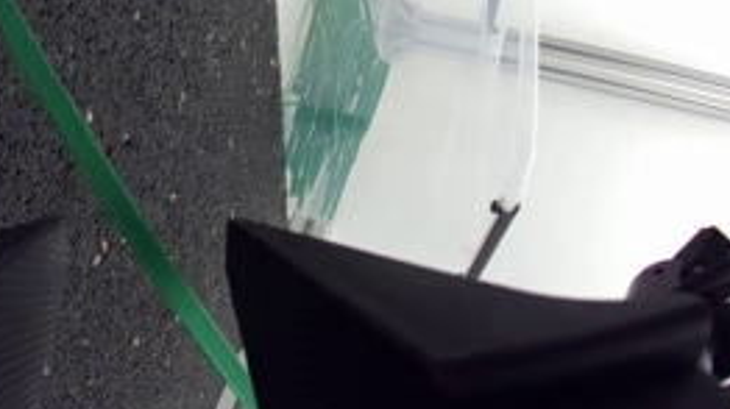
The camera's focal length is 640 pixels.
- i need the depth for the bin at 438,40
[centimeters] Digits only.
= 44.8
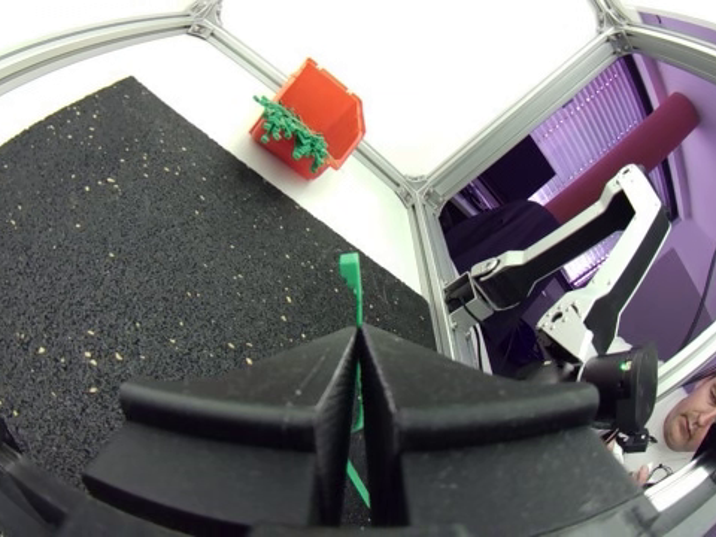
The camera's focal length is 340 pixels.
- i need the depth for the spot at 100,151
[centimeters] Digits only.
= 24.4
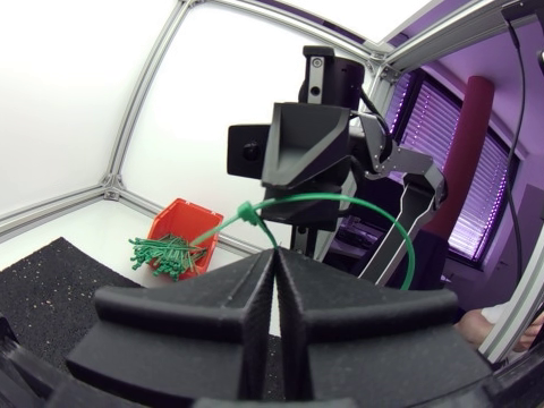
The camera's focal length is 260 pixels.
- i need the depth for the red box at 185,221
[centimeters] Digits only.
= 69.3
